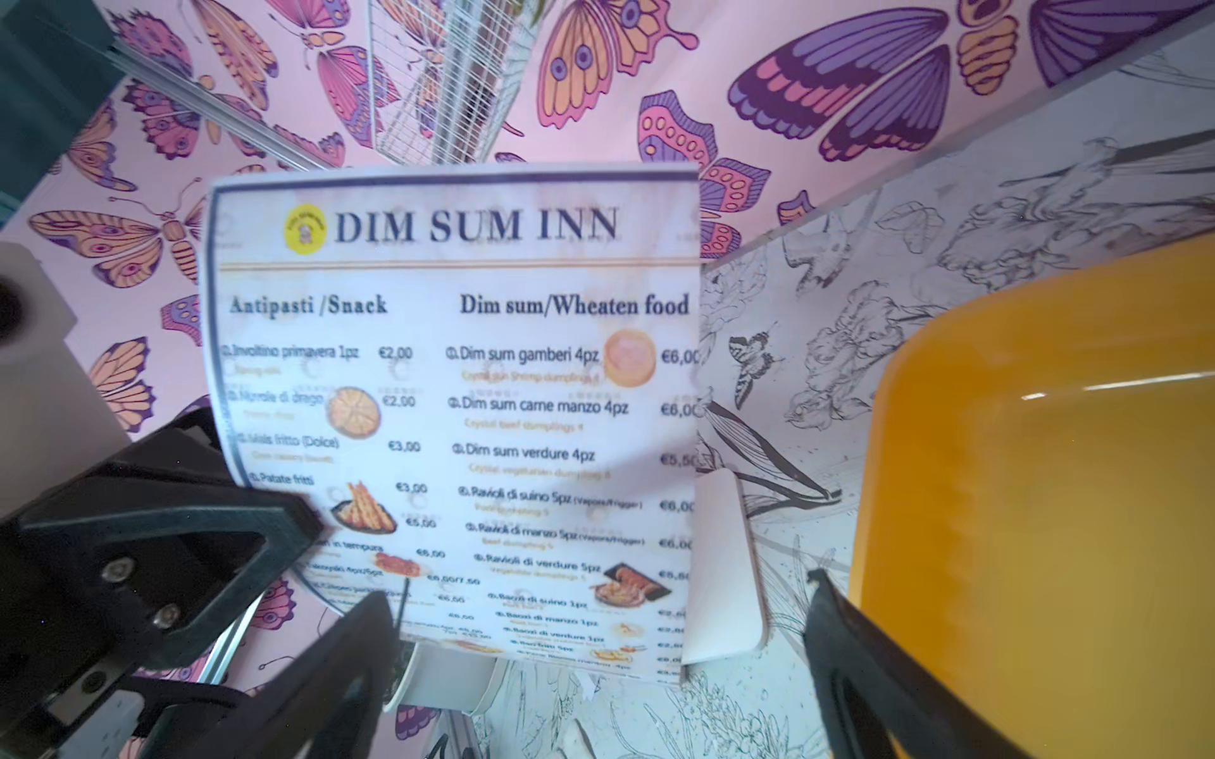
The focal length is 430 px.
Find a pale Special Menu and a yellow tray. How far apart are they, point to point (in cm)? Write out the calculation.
Pale Special Menu: pixel (449, 322), depth ≈ 10.8 cm
Yellow tray: pixel (1035, 567), depth ≈ 21.1 cm
Gap across the image ≈ 27.4 cm
Depth gap = 21.1 - 10.8 = 10.3 cm
Distance = √(gap across the image² + depth gap²) = √(27.4² + 10.3²) = 29.3 cm
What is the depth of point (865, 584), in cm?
21.0
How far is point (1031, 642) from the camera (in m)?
0.203
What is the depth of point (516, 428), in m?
0.114
